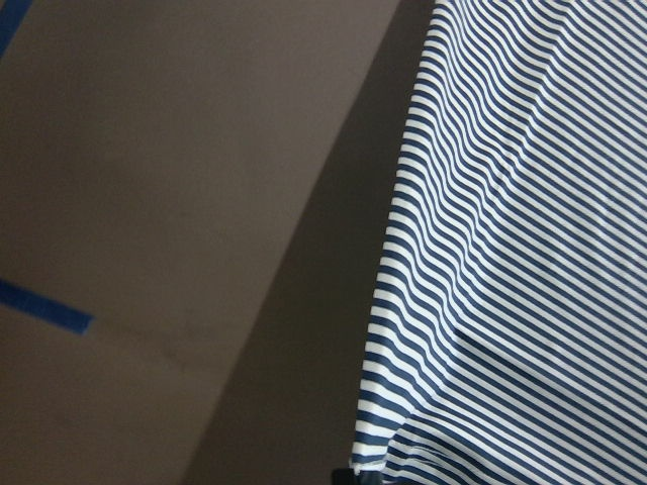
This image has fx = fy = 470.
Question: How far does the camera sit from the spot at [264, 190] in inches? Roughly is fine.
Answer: Maybe 9 inches.

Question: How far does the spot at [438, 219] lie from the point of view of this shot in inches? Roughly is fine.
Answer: Maybe 9 inches.

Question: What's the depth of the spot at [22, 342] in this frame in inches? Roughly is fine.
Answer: Depth: 8 inches.

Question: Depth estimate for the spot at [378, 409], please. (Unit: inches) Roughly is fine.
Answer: Close to 7 inches.

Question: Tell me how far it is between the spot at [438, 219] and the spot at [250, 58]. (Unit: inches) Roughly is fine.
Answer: Looks like 5 inches.

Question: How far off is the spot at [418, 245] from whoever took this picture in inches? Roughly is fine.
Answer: It's roughly 8 inches from the lens.

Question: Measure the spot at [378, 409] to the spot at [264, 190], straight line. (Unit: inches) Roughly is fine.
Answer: 5 inches or so.

